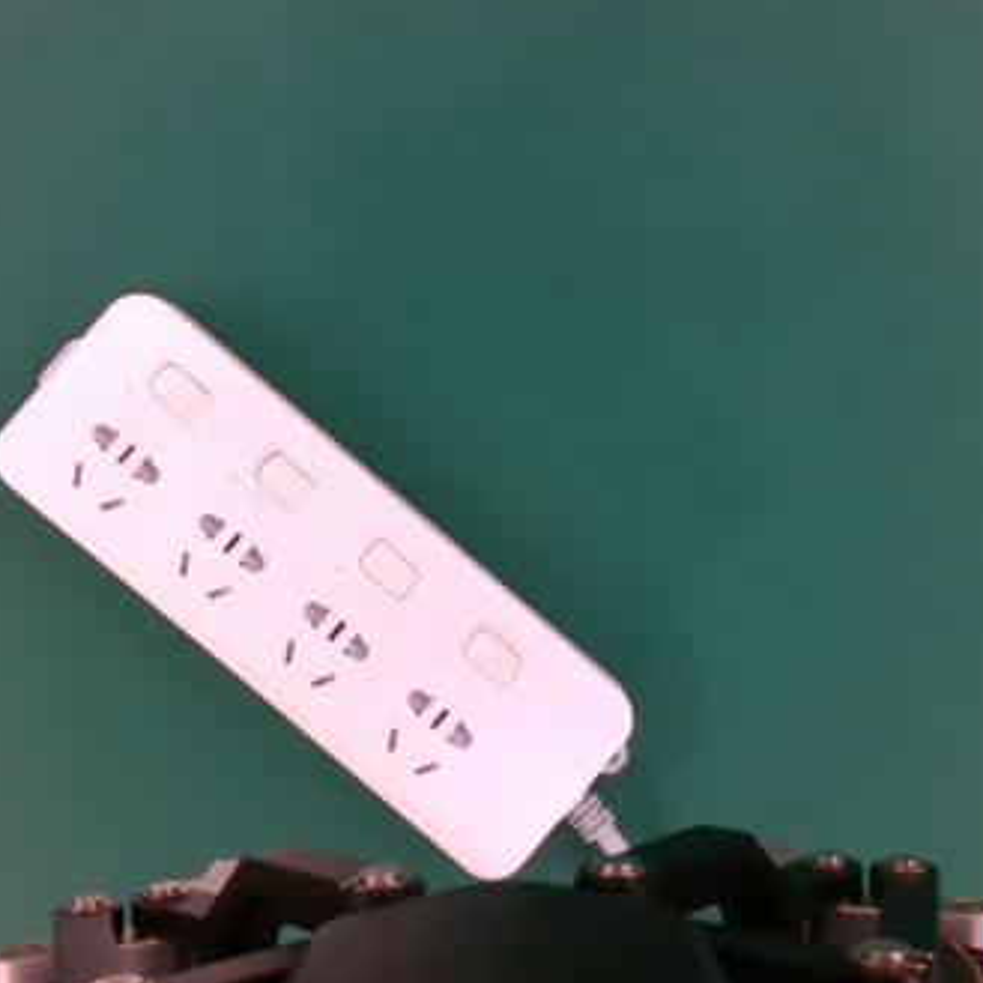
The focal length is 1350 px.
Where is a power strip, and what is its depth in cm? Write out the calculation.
Position in the image: (159, 452)
Edges: (54, 364), (574, 800)
Size in pixels = √((574 - 54)² + (800 - 364)²) = 679 px
Physical size ≈ 21.0 cm
Depth = focal length × physical size / size in pixels = 1350 × 21.0 / 679 = 41.8 cm
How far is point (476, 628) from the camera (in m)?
0.422
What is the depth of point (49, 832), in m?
0.446
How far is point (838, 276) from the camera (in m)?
0.448
